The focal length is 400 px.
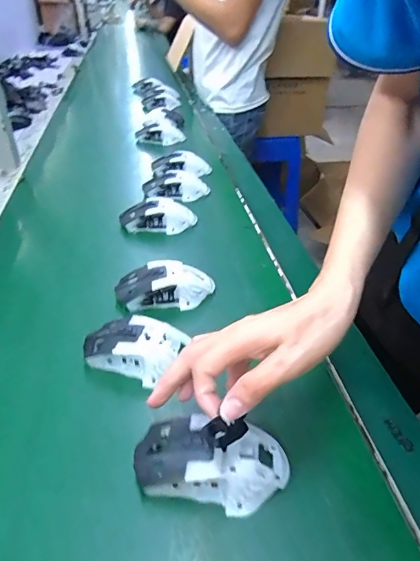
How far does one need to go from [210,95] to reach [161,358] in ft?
3.33

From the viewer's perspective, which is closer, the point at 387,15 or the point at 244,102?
the point at 387,15

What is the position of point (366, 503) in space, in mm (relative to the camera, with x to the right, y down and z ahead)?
(122, 173, 308)

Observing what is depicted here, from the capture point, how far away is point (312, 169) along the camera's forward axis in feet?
8.30

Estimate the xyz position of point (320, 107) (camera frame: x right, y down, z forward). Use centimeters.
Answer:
(44.1, -69.1, 158.7)

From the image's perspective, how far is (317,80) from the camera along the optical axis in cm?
149.1

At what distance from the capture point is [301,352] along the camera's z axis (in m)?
0.26

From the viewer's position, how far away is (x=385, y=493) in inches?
12.20

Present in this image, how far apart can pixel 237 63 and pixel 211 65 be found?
0.08 metres

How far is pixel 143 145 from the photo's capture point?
926 mm

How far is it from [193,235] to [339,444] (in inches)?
15.12

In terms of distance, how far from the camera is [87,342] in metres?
0.39

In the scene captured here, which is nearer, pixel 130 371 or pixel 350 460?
pixel 350 460

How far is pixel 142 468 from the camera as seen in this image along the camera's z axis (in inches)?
11.88

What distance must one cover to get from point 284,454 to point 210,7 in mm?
1071

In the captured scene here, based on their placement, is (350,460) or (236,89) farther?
(236,89)

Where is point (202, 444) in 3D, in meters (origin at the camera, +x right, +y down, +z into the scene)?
(-0.005, 0.118, 0.285)

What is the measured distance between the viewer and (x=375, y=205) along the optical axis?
310 mm

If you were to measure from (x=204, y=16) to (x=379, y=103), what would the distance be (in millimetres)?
890

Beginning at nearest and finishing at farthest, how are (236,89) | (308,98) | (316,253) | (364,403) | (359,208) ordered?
1. (359,208)
2. (364,403)
3. (236,89)
4. (308,98)
5. (316,253)

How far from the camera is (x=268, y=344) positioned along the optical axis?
26.9cm

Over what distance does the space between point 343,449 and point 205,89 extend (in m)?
1.10

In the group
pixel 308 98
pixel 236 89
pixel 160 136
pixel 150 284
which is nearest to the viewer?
pixel 150 284
